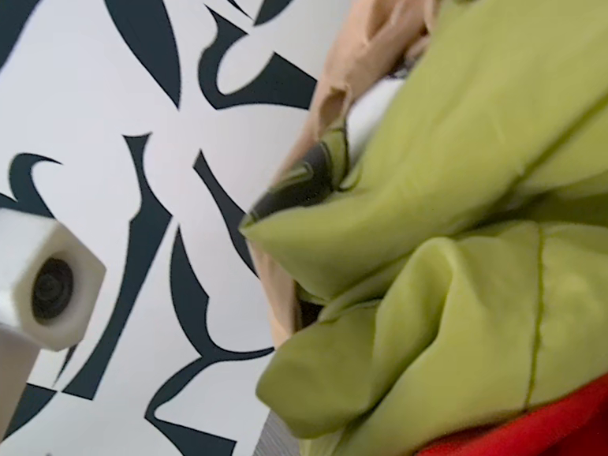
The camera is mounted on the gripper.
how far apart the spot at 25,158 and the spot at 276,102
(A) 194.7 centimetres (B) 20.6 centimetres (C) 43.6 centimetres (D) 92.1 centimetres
B
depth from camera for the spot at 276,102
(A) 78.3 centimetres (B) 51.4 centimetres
B
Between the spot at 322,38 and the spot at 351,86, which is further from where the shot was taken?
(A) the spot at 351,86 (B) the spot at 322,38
B
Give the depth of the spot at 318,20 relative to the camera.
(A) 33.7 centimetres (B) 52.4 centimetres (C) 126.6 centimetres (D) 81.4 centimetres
B
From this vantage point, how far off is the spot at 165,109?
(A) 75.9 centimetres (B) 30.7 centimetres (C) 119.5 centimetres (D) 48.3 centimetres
D
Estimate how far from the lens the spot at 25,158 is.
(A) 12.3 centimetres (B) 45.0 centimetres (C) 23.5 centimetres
B
